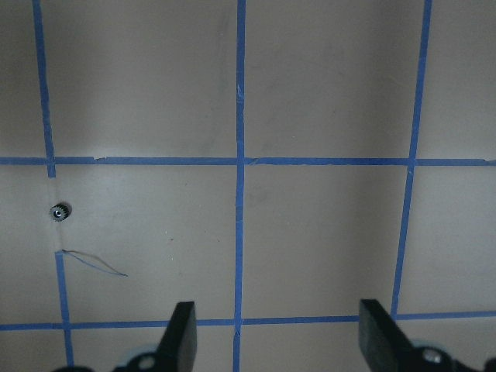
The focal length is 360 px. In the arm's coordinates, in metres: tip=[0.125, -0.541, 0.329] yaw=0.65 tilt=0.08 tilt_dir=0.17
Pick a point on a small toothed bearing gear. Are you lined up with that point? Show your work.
Small toothed bearing gear: at (60, 211)
Where the gripper would land: (241, 192)
Error right in the picture ≈ -0.239 m
Error up in the picture ≈ -0.015 m
Picture right, in the arm's axes = (cos(yaw), sin(yaw)) = (cos(0.65), sin(0.65)) = (0.796, 0.605)
Picture up, in the arm's axes = (-sin(yaw), cos(yaw)) = (-0.605, 0.796)
Move = error right × picture right + error up × picture up = -0.239 × (0.796, 0.605) + (-0.015) × (-0.605, 0.796) = (-0.181, -0.157) m
New position = tip + move = (0.125, -0.541) + (-0.181, -0.157) = (-0.056, -0.698) m
Length of the move = √((-0.181)² + (-0.157)²) = 0.240 m
Lined up (within 0.02 m)? 0.240 ≥ 0.02, so no
